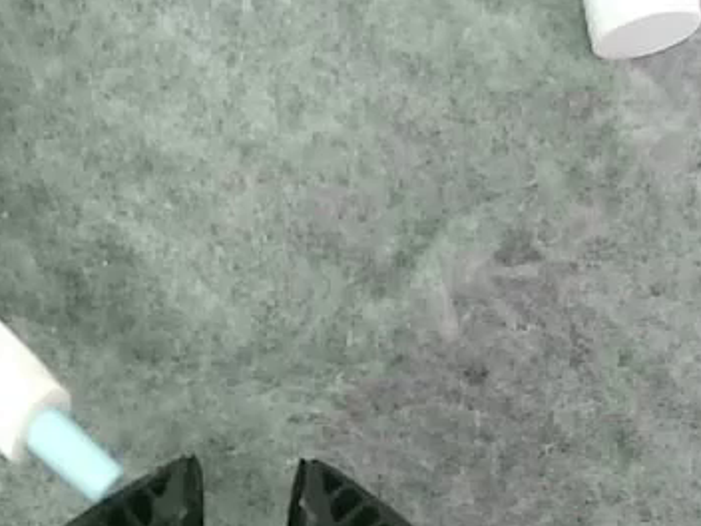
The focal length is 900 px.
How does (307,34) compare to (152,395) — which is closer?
(152,395)

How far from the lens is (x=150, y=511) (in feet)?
0.38

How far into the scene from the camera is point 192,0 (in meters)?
0.16

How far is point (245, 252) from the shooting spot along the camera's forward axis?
0.503ft

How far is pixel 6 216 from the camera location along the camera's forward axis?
0.14 metres

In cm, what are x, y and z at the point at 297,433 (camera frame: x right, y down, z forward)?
(-0.9, 2.8, 14.7)

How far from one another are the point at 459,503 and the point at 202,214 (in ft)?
0.22

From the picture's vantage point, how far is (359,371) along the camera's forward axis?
6.03 inches

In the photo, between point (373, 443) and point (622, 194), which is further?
point (622, 194)

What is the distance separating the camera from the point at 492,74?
0.18 m

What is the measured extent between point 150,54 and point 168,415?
0.06m

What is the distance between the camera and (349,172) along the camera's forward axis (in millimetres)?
163

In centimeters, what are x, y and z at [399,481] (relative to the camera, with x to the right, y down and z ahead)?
(0.8, 3.7, 15.0)

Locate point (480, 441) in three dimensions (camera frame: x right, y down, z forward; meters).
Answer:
(0.023, 0.031, 0.156)

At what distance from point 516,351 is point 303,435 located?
0.04 meters

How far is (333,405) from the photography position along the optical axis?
15.0 centimetres

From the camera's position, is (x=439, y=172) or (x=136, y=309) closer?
(x=136, y=309)

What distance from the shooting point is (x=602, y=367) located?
16.7 centimetres

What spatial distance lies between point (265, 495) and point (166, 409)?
2.1 centimetres

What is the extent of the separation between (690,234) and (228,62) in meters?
0.09
